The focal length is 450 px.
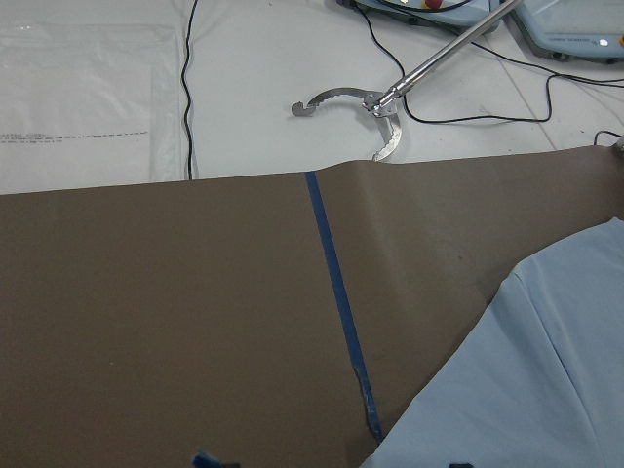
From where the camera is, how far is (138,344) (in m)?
0.34

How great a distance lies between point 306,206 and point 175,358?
0.580 ft

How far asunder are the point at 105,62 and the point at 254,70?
0.21 m

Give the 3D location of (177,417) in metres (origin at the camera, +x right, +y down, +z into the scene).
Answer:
(-0.094, 0.127, 0.317)

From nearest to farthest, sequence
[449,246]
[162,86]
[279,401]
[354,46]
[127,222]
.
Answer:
[279,401] < [127,222] < [449,246] < [162,86] < [354,46]

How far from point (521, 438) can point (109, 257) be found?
35.2 cm

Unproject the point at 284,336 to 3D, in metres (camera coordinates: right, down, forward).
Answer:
(-0.022, 0.079, 0.358)

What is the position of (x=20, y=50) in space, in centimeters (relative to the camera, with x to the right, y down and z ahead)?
(-40.0, -25.6, 61.9)

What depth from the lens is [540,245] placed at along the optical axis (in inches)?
17.38

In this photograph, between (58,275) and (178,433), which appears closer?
(178,433)

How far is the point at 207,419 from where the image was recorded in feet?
1.05

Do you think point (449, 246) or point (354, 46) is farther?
point (354, 46)

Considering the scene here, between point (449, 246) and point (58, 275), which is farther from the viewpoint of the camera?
point (449, 246)

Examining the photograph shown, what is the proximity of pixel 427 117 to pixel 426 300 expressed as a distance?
375 mm

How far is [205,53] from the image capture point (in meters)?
0.68

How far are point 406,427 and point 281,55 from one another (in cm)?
57.0

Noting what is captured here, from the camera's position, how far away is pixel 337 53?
2.368 feet

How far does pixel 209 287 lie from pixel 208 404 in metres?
0.09

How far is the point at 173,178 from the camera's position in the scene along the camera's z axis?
0.55 metres

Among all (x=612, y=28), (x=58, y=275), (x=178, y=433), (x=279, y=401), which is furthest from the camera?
(x=612, y=28)

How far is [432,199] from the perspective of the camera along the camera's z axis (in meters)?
0.45

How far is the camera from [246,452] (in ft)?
1.02

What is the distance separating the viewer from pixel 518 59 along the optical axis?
77.5 centimetres
